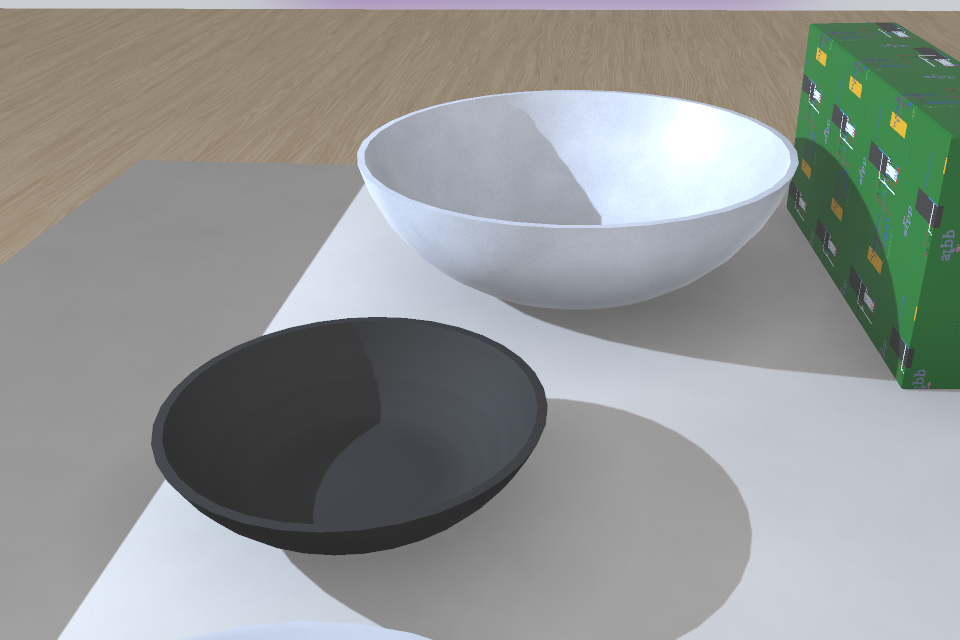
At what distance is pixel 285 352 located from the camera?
1.098 feet

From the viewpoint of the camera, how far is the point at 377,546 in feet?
0.839

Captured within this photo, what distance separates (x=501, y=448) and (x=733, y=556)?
7.3cm

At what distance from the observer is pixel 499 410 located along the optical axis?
1.029ft

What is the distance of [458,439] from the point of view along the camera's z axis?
319 millimetres

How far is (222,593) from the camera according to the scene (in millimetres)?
268

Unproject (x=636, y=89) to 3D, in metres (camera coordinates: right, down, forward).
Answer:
(0.524, -0.771, 3.372)

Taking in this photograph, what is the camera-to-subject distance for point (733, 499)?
29.9cm

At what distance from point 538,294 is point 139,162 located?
0.320 metres

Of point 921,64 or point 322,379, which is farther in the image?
point 921,64

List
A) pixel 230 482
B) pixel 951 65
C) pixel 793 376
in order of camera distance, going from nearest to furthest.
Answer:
1. pixel 230 482
2. pixel 793 376
3. pixel 951 65

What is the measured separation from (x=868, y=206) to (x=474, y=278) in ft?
0.500

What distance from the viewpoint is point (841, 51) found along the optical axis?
416 millimetres

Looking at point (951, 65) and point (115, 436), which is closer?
point (115, 436)

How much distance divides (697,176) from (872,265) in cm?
11.1

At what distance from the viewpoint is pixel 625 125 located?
49.3cm

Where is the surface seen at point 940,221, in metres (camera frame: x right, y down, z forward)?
(0.147, -0.031, 0.322)

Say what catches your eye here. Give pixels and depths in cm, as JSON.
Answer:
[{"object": "box", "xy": [885, 189], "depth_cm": 36.5}]
